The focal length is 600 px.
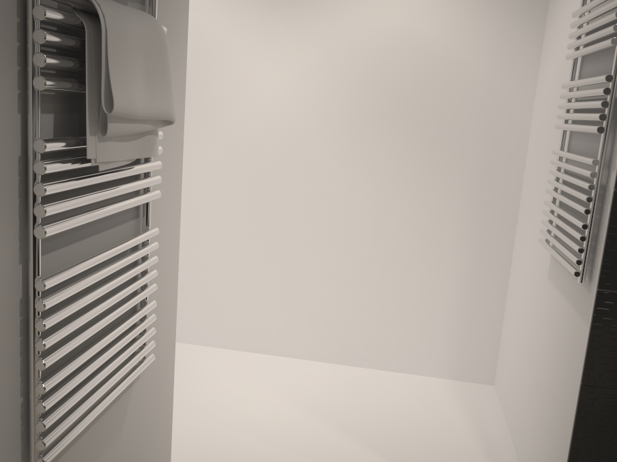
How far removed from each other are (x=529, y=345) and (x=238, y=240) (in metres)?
1.46

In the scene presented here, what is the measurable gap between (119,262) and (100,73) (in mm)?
398

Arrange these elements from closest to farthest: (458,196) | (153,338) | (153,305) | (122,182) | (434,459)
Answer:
1. (122,182)
2. (153,305)
3. (153,338)
4. (434,459)
5. (458,196)

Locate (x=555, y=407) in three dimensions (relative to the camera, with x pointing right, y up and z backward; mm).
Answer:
(793, -567, -1952)

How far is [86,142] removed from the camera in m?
1.06

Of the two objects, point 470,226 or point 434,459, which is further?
point 470,226

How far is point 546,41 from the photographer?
2.60 meters

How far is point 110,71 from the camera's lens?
1.02 metres

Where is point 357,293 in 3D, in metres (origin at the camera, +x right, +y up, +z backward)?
(0.24, -0.31, -3.02)

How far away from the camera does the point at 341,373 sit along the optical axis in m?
3.00

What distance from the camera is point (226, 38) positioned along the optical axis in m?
2.88

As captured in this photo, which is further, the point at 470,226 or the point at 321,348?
the point at 321,348

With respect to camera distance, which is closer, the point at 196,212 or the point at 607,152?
the point at 607,152

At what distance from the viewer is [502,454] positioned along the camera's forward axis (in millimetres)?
2398

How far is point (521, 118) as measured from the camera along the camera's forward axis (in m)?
2.74

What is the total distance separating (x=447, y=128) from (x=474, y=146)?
0.50 feet

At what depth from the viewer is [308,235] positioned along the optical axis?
300 cm

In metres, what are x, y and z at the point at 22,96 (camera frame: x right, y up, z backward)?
(-0.45, 0.21, -0.94)

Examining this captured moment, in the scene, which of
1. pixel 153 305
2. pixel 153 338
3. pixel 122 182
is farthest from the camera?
pixel 153 338

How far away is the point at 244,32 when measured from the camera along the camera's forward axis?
286 centimetres

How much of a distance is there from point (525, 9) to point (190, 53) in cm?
157

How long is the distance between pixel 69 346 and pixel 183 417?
1.50 meters

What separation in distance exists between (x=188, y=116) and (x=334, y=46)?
80cm
